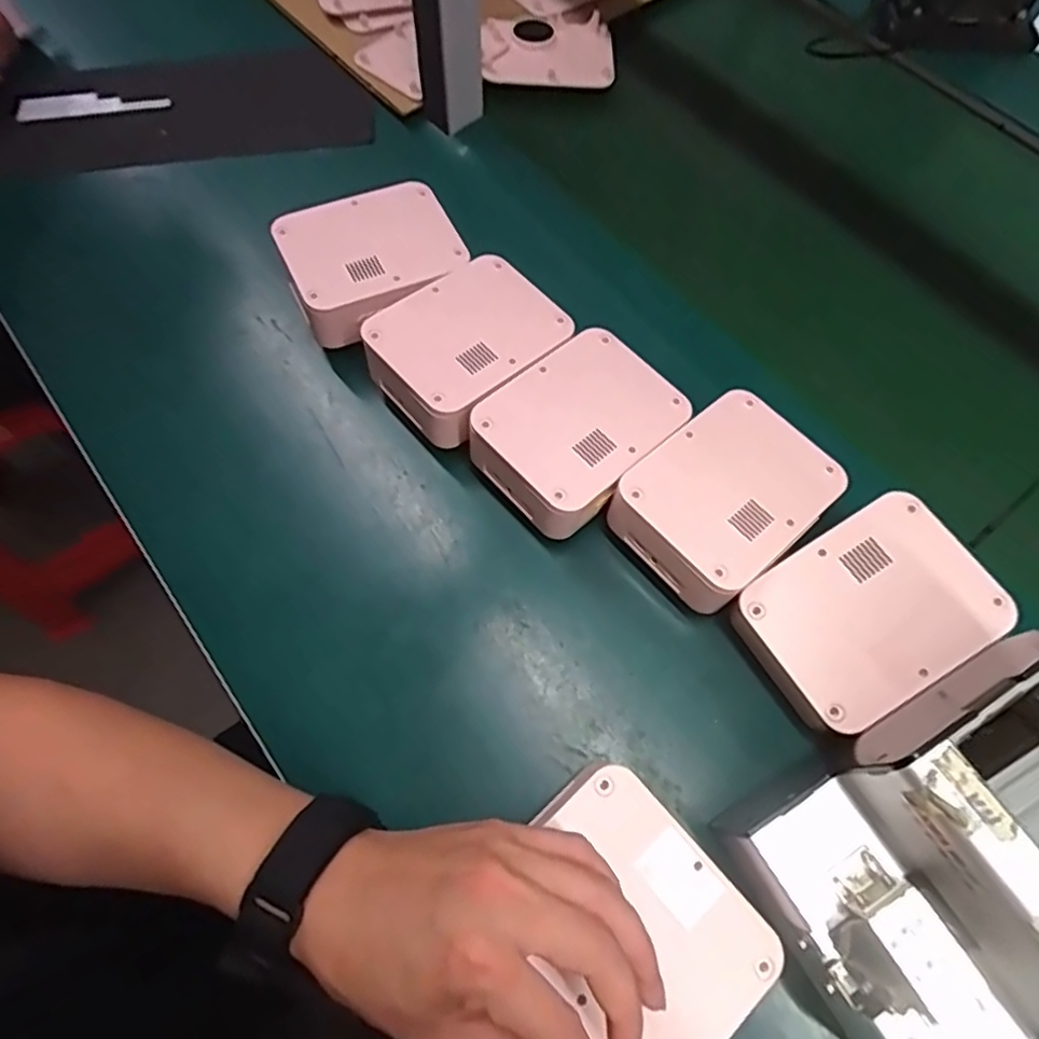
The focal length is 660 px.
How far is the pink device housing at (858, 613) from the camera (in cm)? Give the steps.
Edge pixels: (774, 681), (968, 550)
Physical span ~ 13.8 cm
Span in the image = sqrt((968 - 774)**2 + (681 - 550)**2) = 234 px
Distance = focal length * physical span / span in the image = 660 * 13.8 / 234 = 38.9 cm
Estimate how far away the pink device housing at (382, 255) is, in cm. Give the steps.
Edge pixels: (294, 290), (450, 221)
Physical span ~ 13.4 cm
Span in the image = sqrt((450 - 294)**2 + (290 - 221)**2) = 171 px
Distance = focal length * physical span / span in the image = 660 * 13.4 / 171 = 51.7 cm
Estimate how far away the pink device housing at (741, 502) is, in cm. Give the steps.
Edge pixels: (650, 569), (794, 427)
Physical span ~ 13.0 cm
Span in the image = sqrt((794 - 650)**2 + (569 - 427)**2) = 202 px
Distance = focal length * physical span / span in the image = 660 * 13.0 / 202 = 42.5 cm
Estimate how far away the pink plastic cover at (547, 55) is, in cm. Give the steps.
Edge pixels: (482, 56), (613, 52)
Physical span ~ 12.8 cm
Span in the image = sqrt((613 - 482)**2 + (56 - 52)**2) = 131 px
Distance = focal length * physical span / span in the image = 660 * 12.8 / 131 = 64.5 cm
